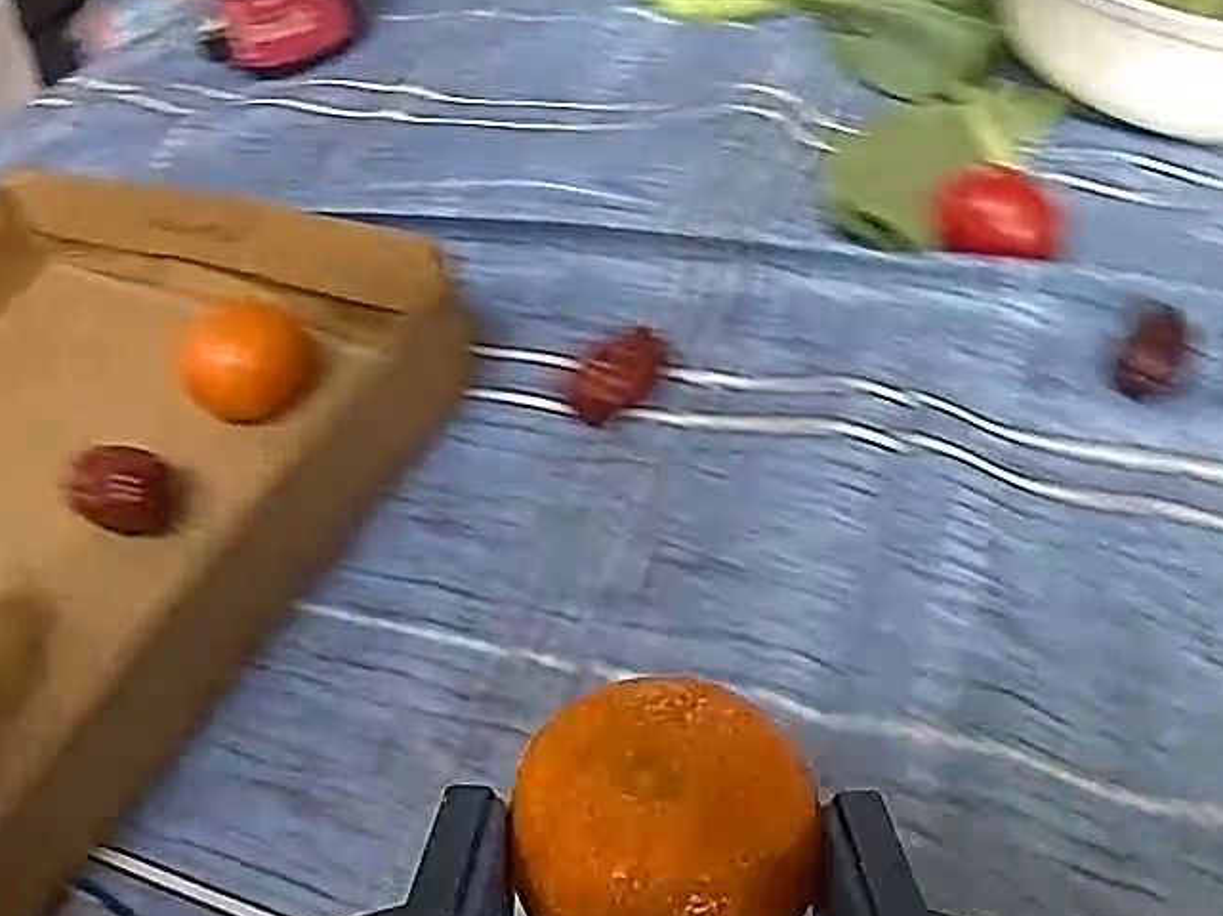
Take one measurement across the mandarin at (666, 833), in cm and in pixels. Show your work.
Physical size ~ 3.1 cm
Edge pixels: (514, 837), (822, 829)
Size in the image = sqrt((822 - 514)**2 + (837 - 829)**2) = 308 px
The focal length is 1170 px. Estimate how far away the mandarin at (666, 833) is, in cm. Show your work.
Depth = focal length * physical size / size in the image = 1170 * 3.1 / 308 = 11.8 cm
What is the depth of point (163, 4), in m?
0.949
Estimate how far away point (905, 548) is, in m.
0.240
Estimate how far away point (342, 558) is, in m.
0.262
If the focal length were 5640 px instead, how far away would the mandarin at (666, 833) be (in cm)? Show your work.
Depth = focal length * physical size / size in the image = 5640 * 3.1 / 308 = 56.8 cm
